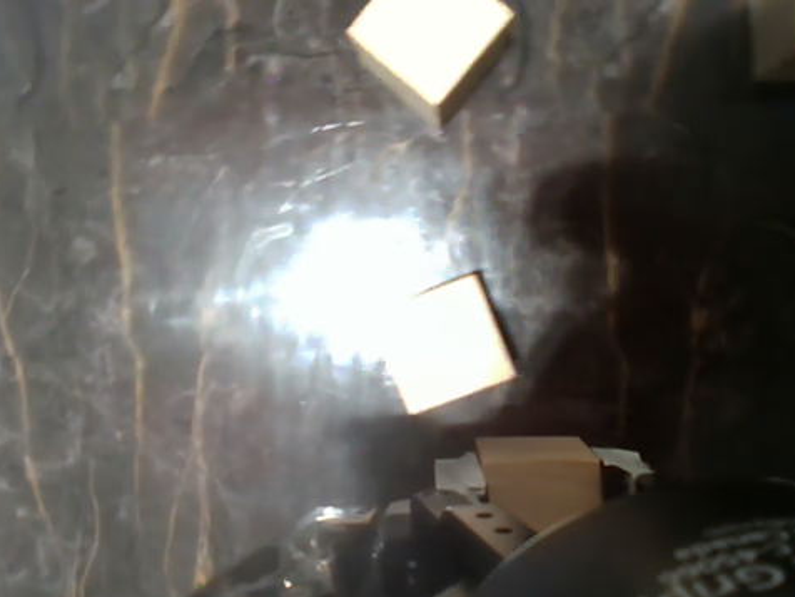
Operator: the small tan cube near (446,353), width
A rough figure will do. Tell me briefly.
Robot: Just about 31 mm.
